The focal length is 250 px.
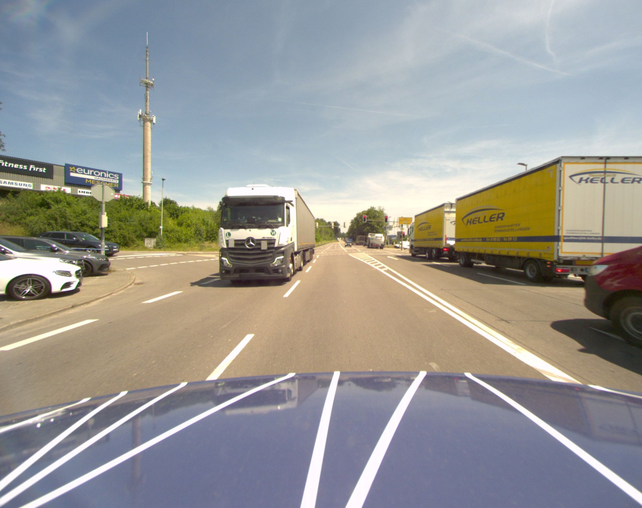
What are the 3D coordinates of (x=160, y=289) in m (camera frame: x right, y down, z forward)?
(-6.10, 1.33, 10.24)

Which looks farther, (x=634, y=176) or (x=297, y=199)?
(x=297, y=199)

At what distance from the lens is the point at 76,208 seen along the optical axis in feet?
93.3

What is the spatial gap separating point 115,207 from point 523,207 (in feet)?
133

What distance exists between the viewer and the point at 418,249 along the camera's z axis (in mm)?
22798

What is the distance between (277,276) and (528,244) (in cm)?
898

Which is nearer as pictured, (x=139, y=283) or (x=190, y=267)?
(x=139, y=283)

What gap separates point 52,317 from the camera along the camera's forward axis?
6.36 m

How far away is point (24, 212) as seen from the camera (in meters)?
27.8

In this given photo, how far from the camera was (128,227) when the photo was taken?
29990 mm

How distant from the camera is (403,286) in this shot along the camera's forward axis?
8863 millimetres

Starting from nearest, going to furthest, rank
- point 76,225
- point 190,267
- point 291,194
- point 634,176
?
point 634,176 → point 291,194 → point 190,267 → point 76,225

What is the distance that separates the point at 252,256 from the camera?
9148mm

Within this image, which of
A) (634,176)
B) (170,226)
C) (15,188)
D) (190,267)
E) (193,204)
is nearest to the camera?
(634,176)

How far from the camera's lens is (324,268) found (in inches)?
620

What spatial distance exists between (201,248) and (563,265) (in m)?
34.8

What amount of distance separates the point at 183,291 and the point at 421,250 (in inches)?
731

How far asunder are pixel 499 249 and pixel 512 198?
2.14 metres

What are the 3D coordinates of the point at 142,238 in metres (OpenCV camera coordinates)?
(-21.34, -1.88, 32.08)

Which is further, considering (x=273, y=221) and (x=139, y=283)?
(x=139, y=283)

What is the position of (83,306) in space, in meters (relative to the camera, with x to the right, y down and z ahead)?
(-6.41, 1.41, 7.43)

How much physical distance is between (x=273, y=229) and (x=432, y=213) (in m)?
14.5

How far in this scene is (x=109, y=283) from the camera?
10824mm
